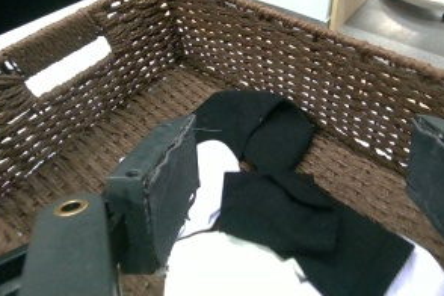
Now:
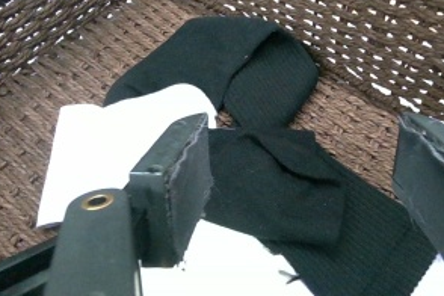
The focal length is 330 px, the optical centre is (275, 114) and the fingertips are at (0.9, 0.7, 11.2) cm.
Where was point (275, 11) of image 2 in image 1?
[280, 86]
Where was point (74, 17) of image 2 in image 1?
[126, 91]
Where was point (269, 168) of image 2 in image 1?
[282, 198]
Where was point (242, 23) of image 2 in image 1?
[256, 95]
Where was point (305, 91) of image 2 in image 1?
[305, 145]
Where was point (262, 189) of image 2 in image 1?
[277, 214]
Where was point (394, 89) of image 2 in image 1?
[371, 142]
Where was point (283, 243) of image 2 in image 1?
[294, 254]
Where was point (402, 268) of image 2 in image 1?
[382, 269]
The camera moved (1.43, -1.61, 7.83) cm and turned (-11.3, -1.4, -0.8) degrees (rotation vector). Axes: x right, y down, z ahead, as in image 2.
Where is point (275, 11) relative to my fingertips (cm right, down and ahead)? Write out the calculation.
In image 1: (280, 86)
Lens distortion: small
Without the rotation = (280, 86) rotated by (11.3, 1.4, 0.8) degrees = (289, 19)
Shift in x = 289 - 275 = 14 px
Pixels from centre = 289 - 275 = 14 px
Depth = (focal length × move right - pixels from centre × move ahead) / shift = (330 × 1.43 - 14 × 7.83) / 14 = (471.9 - 109.62) / 14 = 362.28 / 14 = 25.9 cm
Right of the camera = (x - centre x) × depth / focal length = (275 - 275) × 25.9 / 330 = 0.0 cm
Down from the camera = (y - centre y) × depth / focal length = (11 - 114) × 25.9 / 330 = -8.1 cm
Offset = (right, down, depth) - fingertips = (0.0, -8.1, 25.9) - (0.9, 0.7, 11.2) = (-0.9, -8.8, 14.7) cm
Would the fingertips close on that exact spot? no
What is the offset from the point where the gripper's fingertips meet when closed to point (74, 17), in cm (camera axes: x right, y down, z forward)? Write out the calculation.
In image 1: (126, 91)
Lens distortion: small
Without the rotation = (126, 91) rotated by (11.3, 1.4, 0.8) degrees = (131, 22)
Shift in x = 131 - 74 = 57 px
Pixels from centre = 131 - 275 = -144 px
Depth = (focal length × move right - pixels from centre × move ahead) / shift = (330 × 1.43 - (-144) × 7.83) / 57 = (471.9 - (-1127.52)) / 57 = 1599.42 / 57 = 28.1 cm
Right of the camera ≈ -17.3 cm
Down from the camera ≈ -8.4 cm
Offset = (right, down, depth) - fingertips = (-17.3, -8.4, 28.1) - (0.9, 0.7, 11.2) = (-18.2, -9.1, 16.9) cm
Would the fingertips close on that exact spot? no
